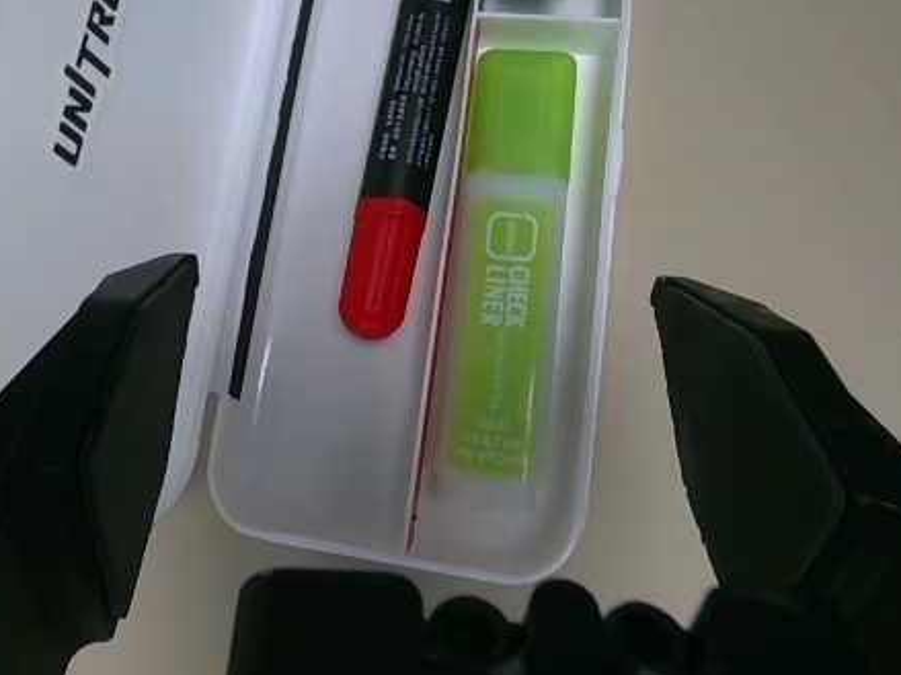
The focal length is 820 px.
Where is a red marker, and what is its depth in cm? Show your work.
Pixel: (401, 117)
Endpoints: (380, 103), (446, 117)
Span in the image = √((446 - 380)² + (117 - 103)²) = 67 px
Physical span ≈ 1.7 cm
Distance from the camera = focal length · physical span / span in the image = 820 · 1.7 / 67 = 20.8 cm
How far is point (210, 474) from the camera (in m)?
0.195
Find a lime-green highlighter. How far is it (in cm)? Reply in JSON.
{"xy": [512, 263], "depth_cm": 19.1}
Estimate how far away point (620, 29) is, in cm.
20.8
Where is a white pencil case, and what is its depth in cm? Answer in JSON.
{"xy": [21, 179], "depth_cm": 16.4}
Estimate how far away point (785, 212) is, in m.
0.195
